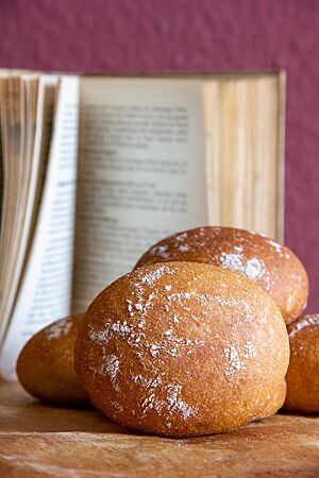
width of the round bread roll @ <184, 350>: 98 millimeters.
